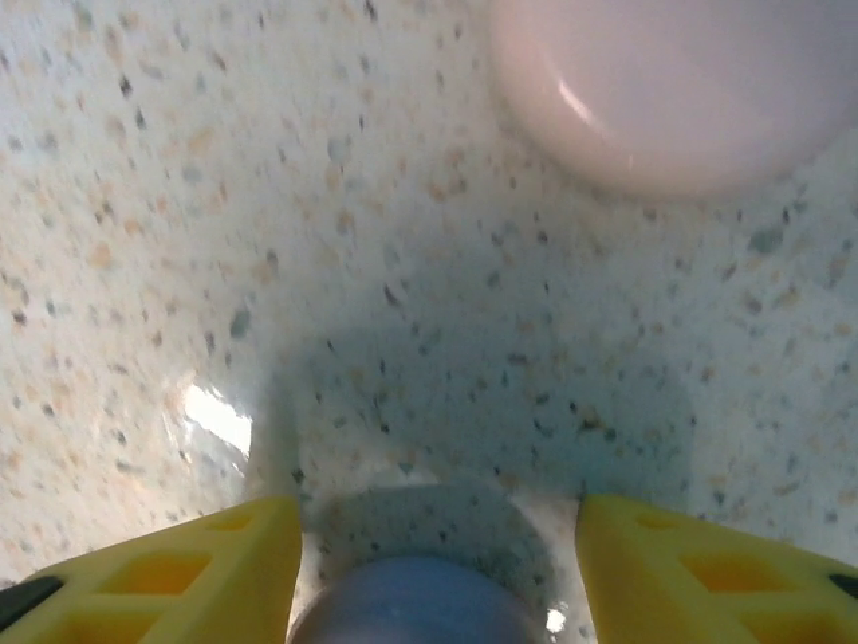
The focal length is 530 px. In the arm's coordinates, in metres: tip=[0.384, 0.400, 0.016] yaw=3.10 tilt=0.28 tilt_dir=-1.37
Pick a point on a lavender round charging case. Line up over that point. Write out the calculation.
Lavender round charging case: pixel (416, 607)
Spot straight below the gripper: (439, 517)
Error right in the picture: about -0.003 m
Error up in the picture: about -0.007 m
Picture right, in the arm's axes = (cos(yaw), sin(yaw)) = (cos(3.10), sin(3.10)) = (-0.999, 0.042)
Picture up, in the arm's axes = (-sin(yaw), cos(yaw)) = (-0.042, -0.999)
Move = error right * picture right + error up * picture up = -0.003 * (-0.999, 0.042) + (-0.007) * (-0.042, -0.999) = (0.003, 0.007) m
Target = tip + move = (0.384, 0.400) + (0.003, 0.007) = (0.387, 0.407) m
Distance to move = sqrt(0.003^2 + 0.007^2) = 0.008 m
Lined up already (within 0.02 m)? 0.008 < 0.02, so yes
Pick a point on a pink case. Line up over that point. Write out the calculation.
Pink case: pixel (670, 81)
Spot straight below the gripper: (439, 517)
Error right in the picture: about 0.027 m
Error up in the picture: about 0.067 m
Picture right, in the arm's axes = (cos(yaw), sin(yaw)) = (cos(3.10), sin(3.10)) = (-0.999, 0.042)
Picture up, in the arm's axes = (-sin(yaw), cos(yaw)) = (-0.042, -0.999)
Move = error right * picture right + error up * picture up = 0.027 * (-0.999, 0.042) + 0.067 * (-0.042, -0.999) = (-0.030, -0.066) m
Target = tip + move = (0.384, 0.400) + (-0.030, -0.066) = (0.354, 0.334) m
Distance to move = sqrt((-0.030)^2 + (-0.066)^2) = 0.072 m
Lined up already (within 0.02 m)? 0.072 >= 0.02, so no
